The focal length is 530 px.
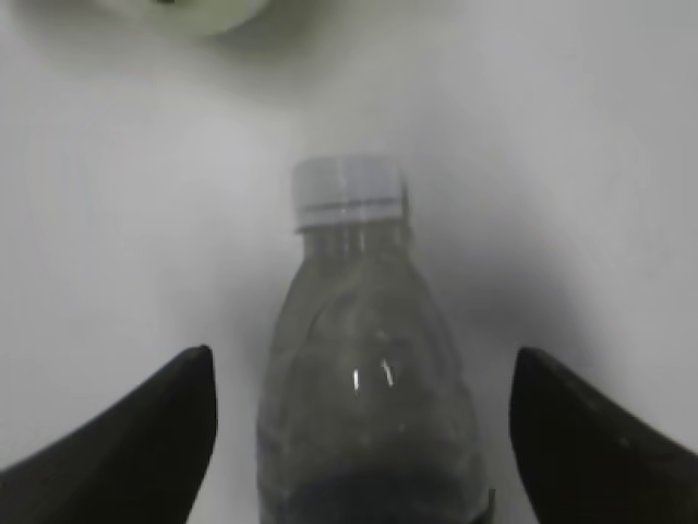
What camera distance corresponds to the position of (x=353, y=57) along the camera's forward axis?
0.587 feet

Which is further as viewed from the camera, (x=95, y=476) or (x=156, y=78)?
(x=156, y=78)

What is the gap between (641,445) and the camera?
7.9 centimetres

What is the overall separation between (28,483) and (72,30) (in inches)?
6.15

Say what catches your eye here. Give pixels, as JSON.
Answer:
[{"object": "water bottle", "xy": [365, 361]}]

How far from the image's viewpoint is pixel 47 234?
181 mm

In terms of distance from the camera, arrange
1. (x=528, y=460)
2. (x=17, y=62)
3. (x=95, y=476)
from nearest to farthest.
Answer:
(x=95, y=476), (x=528, y=460), (x=17, y=62)

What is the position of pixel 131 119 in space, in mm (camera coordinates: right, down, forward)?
(-72, -41, 179)

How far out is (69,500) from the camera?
0.065 m

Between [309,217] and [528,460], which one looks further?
[309,217]

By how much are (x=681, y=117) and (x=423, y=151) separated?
0.086 metres

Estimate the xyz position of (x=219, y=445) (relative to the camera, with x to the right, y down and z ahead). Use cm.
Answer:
(-4.4, 7.0, 18.6)

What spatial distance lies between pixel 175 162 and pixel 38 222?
50 mm

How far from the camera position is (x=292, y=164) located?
180 mm

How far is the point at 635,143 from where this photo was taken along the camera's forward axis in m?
0.181

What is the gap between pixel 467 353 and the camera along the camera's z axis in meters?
0.184

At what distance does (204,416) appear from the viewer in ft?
0.368

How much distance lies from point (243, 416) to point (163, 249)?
0.208 feet
